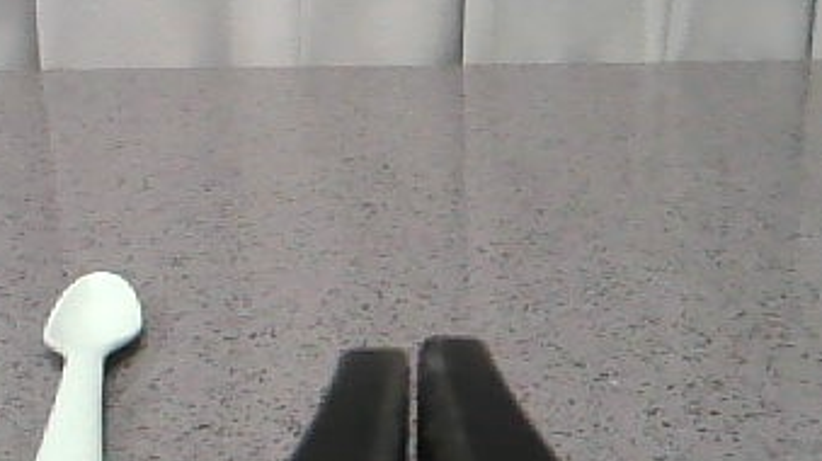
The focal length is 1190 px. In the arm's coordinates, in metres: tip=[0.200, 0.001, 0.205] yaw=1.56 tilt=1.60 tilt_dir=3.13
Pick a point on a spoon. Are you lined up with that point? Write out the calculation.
Spoon: pixel (95, 319)
Going straight down, the gripper lands: below the image
Error right in the image ≈ -0.102 m
Error up in the image ≈ 0.266 m
Image right, in the arm's axes = (cos(yaw), sin(yaw)) = (cos(1.56), sin(1.56)) = (0.011, 1.000)
Image up, in the arm's axes = (-sin(yaw), cos(yaw)) = (-1.000, 0.011)
Move = error right · image right + error up · image up = -0.102 · (0.011, 1.000) + 0.266 · (-1.000, 0.011) = (-0.267, -0.099) m
New position = tip + move = (0.200, 0.001) + (-0.267, -0.099) = (-0.067, -0.098) m
Distance to move = √((-0.267)² + (-0.099)²) = 0.285 m
Lined up (within 0.02 m)? 0.285 ≥ 0.02, so no
